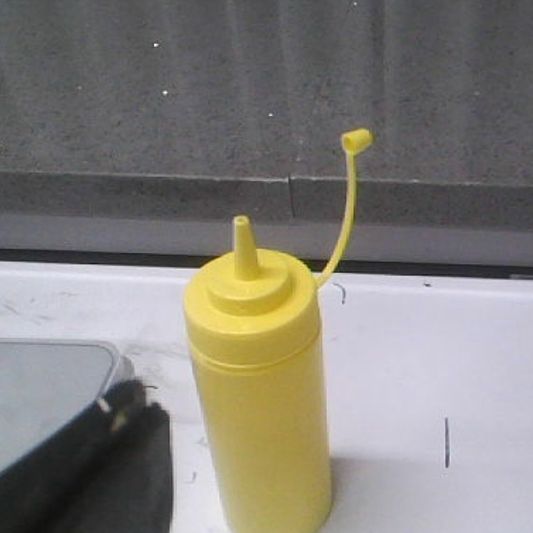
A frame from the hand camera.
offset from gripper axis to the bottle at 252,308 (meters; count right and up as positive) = (-0.05, -0.06)
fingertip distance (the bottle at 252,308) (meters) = 0.18
